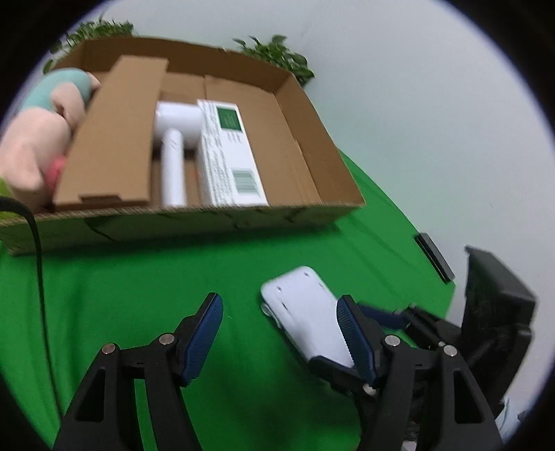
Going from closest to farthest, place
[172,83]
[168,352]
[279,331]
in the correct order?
[168,352] < [279,331] < [172,83]

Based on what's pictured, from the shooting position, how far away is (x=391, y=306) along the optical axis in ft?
0.944

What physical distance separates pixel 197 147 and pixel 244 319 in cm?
19.2

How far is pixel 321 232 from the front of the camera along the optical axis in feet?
1.009

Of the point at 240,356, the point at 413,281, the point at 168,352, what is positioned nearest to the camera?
the point at 168,352

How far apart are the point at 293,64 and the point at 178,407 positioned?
3.928 ft

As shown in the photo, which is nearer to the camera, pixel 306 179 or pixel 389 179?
pixel 306 179

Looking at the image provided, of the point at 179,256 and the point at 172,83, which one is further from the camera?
the point at 172,83

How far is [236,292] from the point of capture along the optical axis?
0.616 feet

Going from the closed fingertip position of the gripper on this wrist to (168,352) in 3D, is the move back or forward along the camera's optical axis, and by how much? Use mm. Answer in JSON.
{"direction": "back", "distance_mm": 65}

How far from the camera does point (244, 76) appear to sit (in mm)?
339

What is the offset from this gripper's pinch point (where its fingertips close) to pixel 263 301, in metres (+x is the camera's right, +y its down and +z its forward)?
(-0.015, 0.024, 0.064)

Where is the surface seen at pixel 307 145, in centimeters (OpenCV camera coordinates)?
(5.1, -16.9, 35.8)

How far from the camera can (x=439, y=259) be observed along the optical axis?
0.486 m

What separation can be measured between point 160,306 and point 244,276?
0.085m

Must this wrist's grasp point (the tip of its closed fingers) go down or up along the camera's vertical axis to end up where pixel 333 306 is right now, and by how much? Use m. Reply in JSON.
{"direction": "down", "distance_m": 0.028}

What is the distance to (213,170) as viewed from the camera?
20.2cm

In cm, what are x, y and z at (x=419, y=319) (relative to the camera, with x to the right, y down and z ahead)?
(10.5, 6.0, 12.7)

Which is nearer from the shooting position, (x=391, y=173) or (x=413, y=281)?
(x=413, y=281)

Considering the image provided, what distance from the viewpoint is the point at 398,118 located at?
56.7 cm

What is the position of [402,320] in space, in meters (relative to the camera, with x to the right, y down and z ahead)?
(0.089, 0.059, 0.128)

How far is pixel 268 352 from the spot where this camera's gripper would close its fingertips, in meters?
0.073

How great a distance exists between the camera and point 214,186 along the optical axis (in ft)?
0.644

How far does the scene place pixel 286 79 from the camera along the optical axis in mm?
373

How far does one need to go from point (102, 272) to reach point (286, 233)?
0.689ft

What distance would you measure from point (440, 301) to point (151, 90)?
66.0 cm

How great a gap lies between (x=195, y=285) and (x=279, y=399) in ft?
0.404
